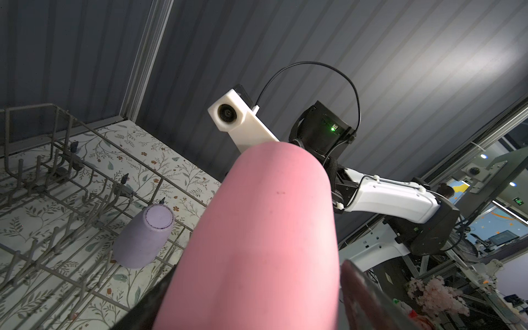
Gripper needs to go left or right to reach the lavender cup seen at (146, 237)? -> left
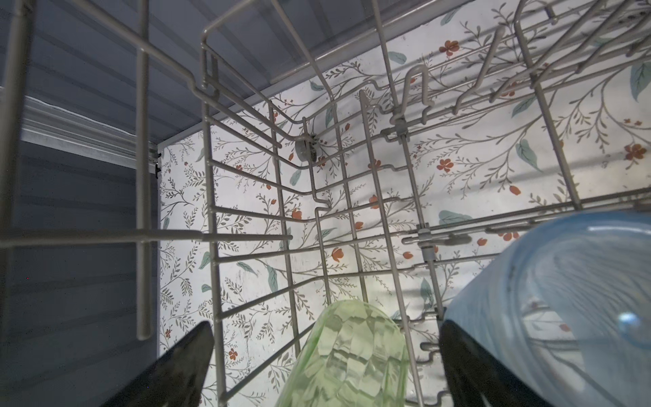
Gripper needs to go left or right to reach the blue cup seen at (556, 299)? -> right
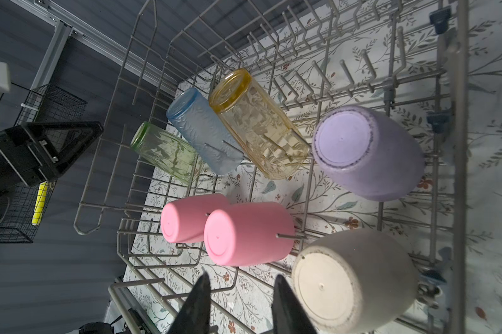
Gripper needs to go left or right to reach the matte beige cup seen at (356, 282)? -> right
